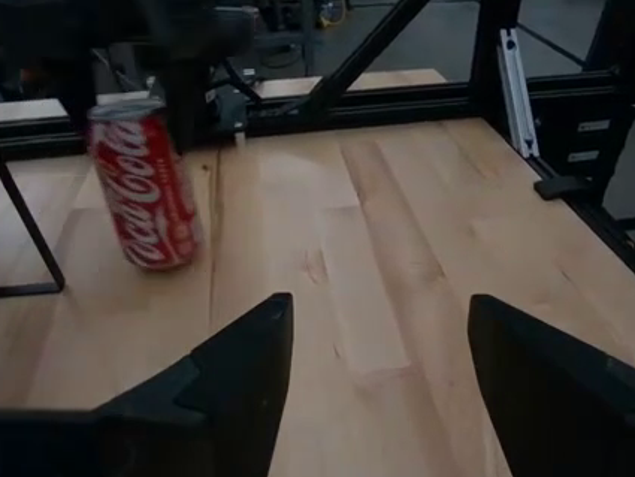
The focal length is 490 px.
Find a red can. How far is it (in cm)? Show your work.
Position in the image: (139, 165)
Edge pixels: (119, 102), (173, 266)
Size in the image = √((173 − 119)² + (266 − 102)²) = 173 px
True size ≈ 12.8 cm
Depth = focal length × true size / size in the image = 490 × 12.8 / 173 = 36.3 cm
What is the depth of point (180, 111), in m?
0.33
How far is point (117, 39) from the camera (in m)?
0.28
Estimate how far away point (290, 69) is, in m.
2.89
